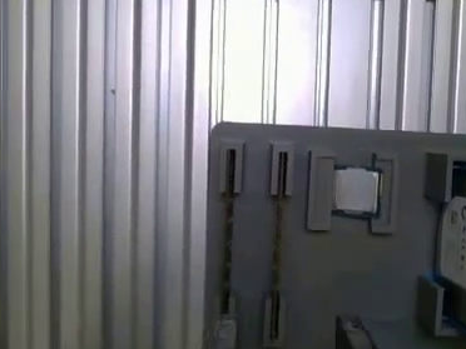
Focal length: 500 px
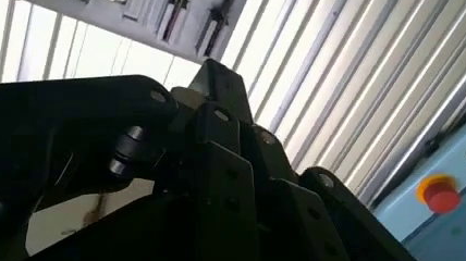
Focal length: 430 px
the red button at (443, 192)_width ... 2.8 cm
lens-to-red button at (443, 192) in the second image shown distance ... 39.8 cm
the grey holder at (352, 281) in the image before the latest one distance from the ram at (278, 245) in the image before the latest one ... 6.2 cm
